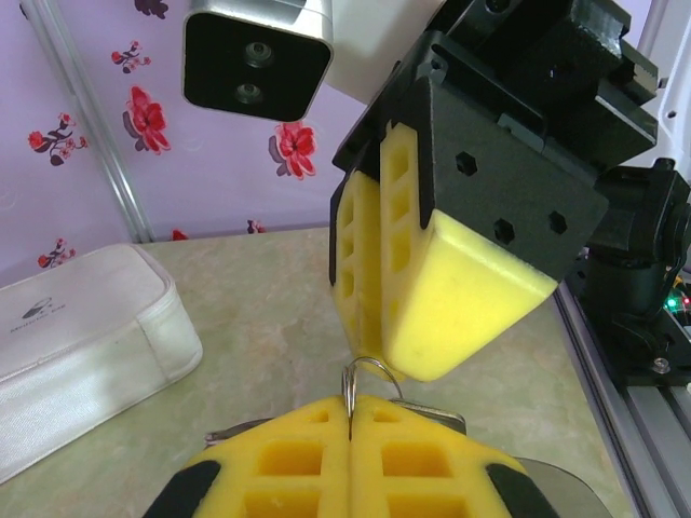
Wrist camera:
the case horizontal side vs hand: left
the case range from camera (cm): 39.6
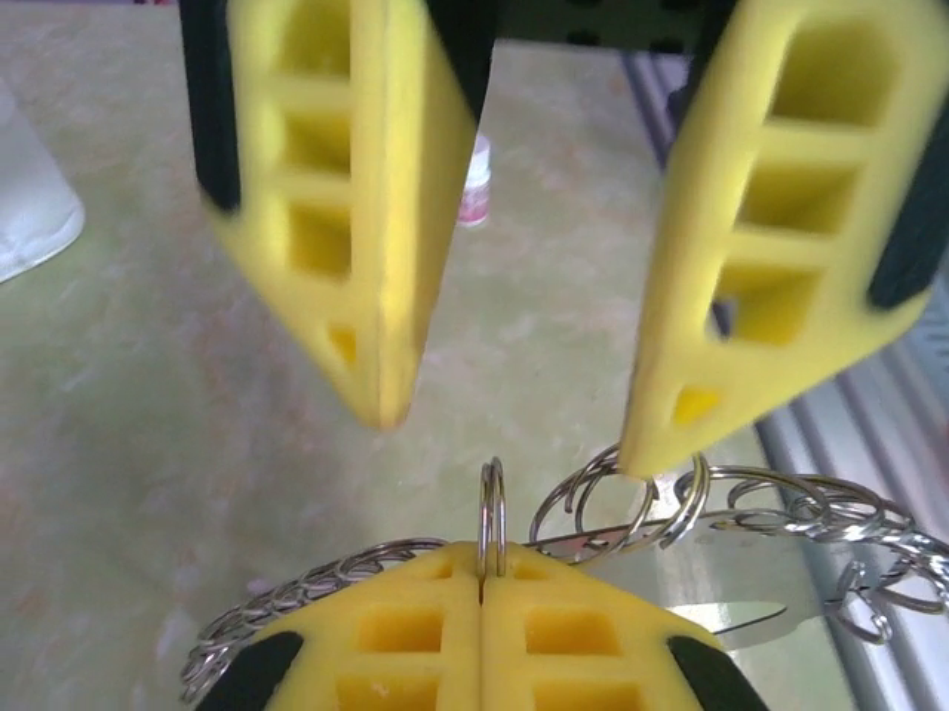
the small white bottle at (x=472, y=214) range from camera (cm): 36.6
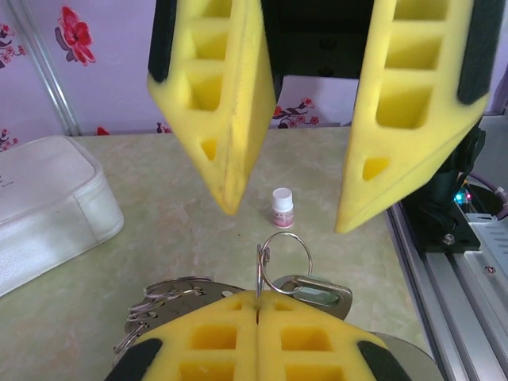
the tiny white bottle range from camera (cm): 40.8
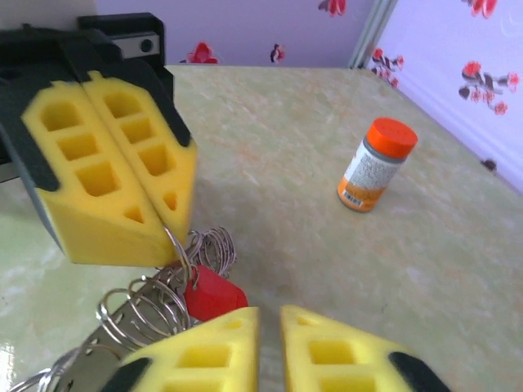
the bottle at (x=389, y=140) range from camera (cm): 32.9
